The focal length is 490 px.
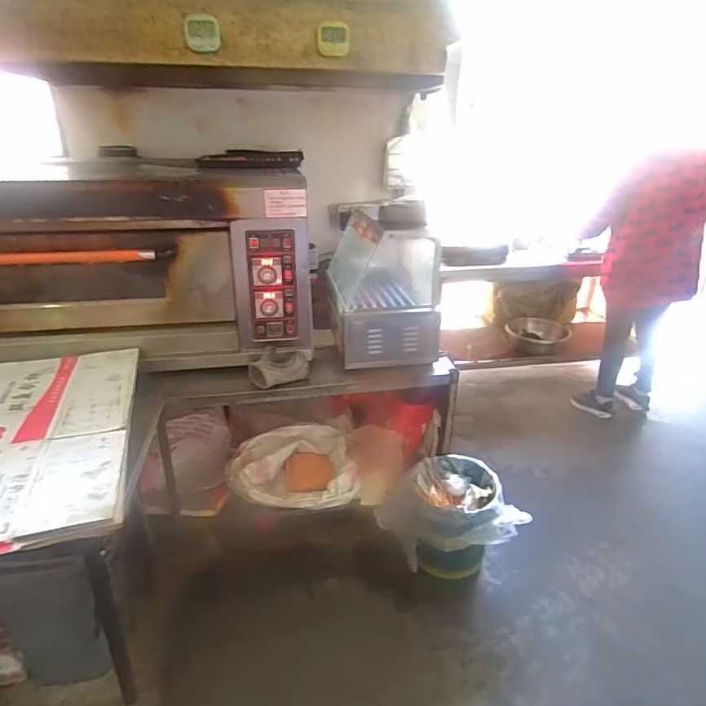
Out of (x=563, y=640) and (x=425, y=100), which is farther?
(x=425, y=100)

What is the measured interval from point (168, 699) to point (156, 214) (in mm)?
1366

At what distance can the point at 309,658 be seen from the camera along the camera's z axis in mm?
1444

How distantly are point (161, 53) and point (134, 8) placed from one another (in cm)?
10.1

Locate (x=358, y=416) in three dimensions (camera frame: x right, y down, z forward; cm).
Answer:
(2.4, 28.4, 217.7)

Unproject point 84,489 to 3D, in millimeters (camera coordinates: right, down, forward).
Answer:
(-537, 273, 969)

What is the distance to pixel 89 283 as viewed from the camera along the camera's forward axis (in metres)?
1.53

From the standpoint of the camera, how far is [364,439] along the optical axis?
2.03 meters

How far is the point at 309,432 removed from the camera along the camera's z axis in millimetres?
2036

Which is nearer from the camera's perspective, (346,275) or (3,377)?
(3,377)

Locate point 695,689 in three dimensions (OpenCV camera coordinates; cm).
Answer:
(106.0, 104.0, 150.0)

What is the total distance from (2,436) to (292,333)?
0.86m

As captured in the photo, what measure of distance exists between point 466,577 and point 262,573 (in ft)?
2.50

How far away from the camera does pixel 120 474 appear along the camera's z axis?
1028 mm

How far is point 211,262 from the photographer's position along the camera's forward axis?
153.0cm

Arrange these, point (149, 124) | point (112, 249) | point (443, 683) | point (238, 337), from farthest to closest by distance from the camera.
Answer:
1. point (149, 124)
2. point (238, 337)
3. point (112, 249)
4. point (443, 683)

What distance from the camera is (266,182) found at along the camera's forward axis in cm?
146.4

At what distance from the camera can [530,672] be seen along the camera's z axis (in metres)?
1.56

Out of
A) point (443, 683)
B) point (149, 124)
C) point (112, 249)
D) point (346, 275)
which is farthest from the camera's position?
point (149, 124)

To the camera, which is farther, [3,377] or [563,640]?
[563,640]

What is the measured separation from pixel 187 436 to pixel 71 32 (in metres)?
1.37

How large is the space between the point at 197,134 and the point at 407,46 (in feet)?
3.98

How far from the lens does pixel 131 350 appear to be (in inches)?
63.33
